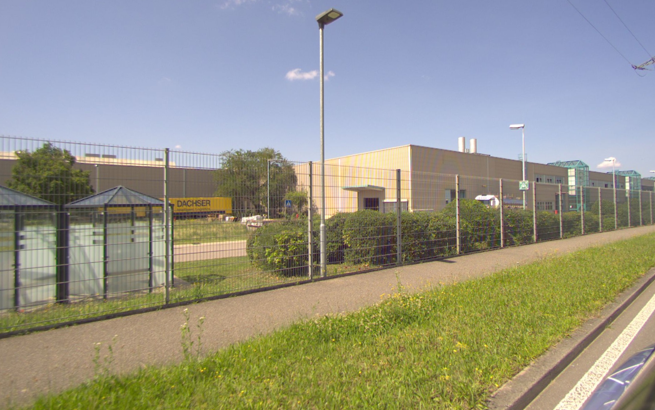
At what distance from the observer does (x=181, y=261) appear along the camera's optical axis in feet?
52.6

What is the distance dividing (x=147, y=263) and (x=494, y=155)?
63.2 meters

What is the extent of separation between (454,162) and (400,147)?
413 inches

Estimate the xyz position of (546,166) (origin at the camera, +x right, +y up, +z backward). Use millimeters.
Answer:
(45150, 7697, -75071)

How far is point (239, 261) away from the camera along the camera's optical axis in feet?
50.1

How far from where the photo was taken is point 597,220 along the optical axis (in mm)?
17059

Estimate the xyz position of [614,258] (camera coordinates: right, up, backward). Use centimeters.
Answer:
(641, -113, -817)

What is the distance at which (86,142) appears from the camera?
14.5 ft

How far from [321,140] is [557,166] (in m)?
87.6

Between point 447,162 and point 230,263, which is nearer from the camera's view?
point 230,263

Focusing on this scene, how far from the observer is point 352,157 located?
58.7 meters

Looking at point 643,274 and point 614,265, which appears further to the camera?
point 614,265

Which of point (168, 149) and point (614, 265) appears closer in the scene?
point (168, 149)

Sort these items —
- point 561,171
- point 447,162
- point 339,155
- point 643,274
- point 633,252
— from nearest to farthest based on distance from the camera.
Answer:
point 643,274 < point 633,252 < point 447,162 < point 339,155 < point 561,171

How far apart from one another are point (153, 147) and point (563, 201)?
15261 millimetres

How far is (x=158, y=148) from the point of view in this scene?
15.9 feet

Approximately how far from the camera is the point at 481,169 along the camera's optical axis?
2359 inches

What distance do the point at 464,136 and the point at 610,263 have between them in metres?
73.7

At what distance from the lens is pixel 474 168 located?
2318 inches

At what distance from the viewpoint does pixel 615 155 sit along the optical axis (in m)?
44.9

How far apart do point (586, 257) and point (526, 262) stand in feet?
6.87

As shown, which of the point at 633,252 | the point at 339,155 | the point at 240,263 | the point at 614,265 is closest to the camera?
the point at 614,265

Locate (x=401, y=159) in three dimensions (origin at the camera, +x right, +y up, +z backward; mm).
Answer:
(10276, 6158, -50708)
